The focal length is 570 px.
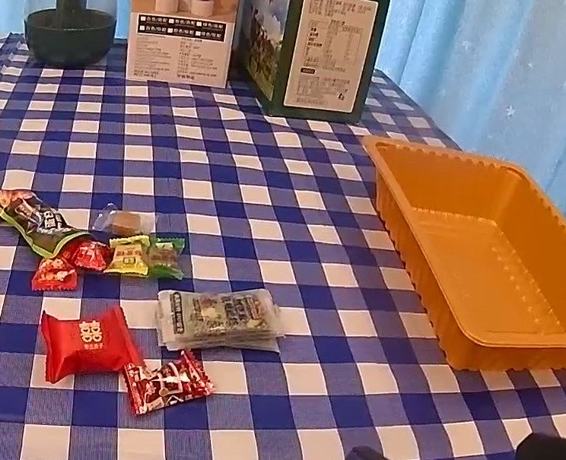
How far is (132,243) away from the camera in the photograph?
43.8 cm

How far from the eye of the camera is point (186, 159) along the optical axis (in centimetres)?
56.8

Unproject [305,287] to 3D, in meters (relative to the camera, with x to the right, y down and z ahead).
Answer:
(0.018, 0.046, 0.460)

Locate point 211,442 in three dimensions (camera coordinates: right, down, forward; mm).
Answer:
(-40, 127, 321)

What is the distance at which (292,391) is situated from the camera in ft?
1.21

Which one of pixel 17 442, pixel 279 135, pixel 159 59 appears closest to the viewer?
pixel 17 442

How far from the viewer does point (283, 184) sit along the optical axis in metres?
0.58

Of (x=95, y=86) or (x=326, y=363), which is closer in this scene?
(x=326, y=363)

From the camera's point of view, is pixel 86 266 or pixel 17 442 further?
pixel 86 266

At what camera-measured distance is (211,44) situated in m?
0.71

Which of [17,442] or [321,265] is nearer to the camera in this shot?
[17,442]

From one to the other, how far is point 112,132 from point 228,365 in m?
0.32

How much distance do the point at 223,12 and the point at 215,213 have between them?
316 millimetres

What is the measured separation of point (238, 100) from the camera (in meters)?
0.72

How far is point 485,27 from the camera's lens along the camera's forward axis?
0.96 m

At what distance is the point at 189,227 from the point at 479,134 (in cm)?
79.5

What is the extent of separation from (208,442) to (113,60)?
0.61m

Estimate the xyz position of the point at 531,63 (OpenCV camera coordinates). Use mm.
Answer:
(482, -323, 977)

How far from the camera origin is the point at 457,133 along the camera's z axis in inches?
42.85

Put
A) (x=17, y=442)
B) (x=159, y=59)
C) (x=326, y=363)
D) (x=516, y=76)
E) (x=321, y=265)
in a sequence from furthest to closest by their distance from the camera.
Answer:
(x=516, y=76), (x=159, y=59), (x=321, y=265), (x=326, y=363), (x=17, y=442)

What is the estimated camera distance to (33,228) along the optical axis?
0.41 m

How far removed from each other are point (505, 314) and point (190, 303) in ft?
0.99

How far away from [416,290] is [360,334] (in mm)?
90
